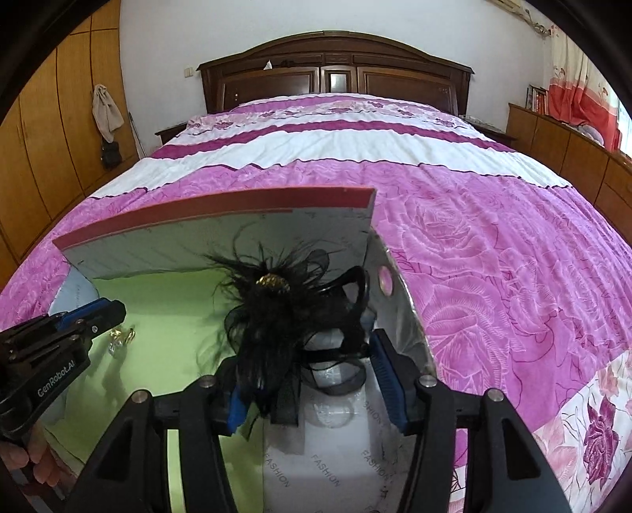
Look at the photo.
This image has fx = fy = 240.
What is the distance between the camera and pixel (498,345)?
About 124 millimetres
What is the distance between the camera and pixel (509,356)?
About 117 millimetres
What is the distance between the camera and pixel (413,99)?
About 1239 millimetres
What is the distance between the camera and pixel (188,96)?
About 1346 millimetres
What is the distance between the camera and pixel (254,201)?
About 119 millimetres
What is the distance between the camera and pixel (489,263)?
About 175 millimetres
